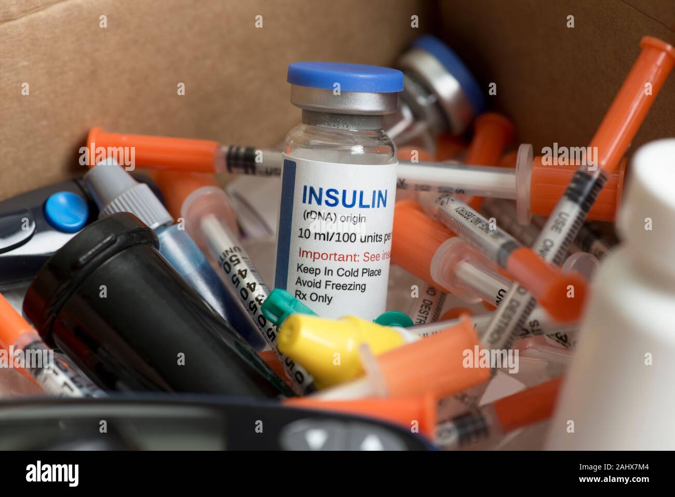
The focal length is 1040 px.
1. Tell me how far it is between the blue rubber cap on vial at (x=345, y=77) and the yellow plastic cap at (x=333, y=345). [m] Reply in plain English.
A string stretched from the blue rubber cap on vial at (x=345, y=77) to the yellow plastic cap at (x=333, y=345) would measure 0.049 metres.
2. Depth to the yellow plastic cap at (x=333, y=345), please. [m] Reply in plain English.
Looking through the camera, the yellow plastic cap at (x=333, y=345) is about 0.164 metres away.
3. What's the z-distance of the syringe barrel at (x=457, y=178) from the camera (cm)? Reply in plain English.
The syringe barrel at (x=457, y=178) has a depth from the camera of 21.9 centimetres.
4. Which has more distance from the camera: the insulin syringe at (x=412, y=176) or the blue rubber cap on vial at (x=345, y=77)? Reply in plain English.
Out of the blue rubber cap on vial at (x=345, y=77) and the insulin syringe at (x=412, y=176), the one further from the camera is the insulin syringe.
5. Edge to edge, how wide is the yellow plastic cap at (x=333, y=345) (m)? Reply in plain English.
A gripper closing on the yellow plastic cap at (x=333, y=345) needs an opening of about 0.010 metres.
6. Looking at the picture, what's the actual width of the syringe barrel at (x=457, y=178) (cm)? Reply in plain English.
The estimated width of the syringe barrel at (x=457, y=178) is 0.6 centimetres.
